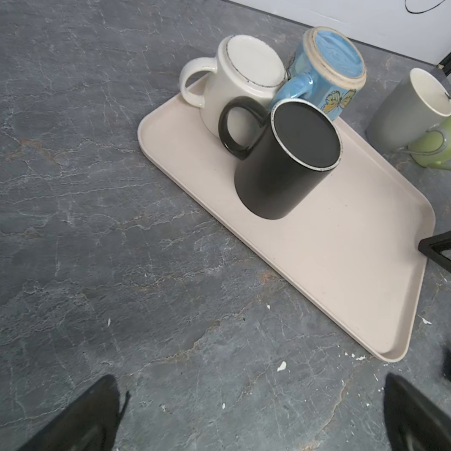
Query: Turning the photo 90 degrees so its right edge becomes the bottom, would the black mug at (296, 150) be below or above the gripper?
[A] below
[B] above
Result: A
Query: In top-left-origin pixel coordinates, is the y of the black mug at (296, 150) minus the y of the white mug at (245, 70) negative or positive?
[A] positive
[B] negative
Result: A
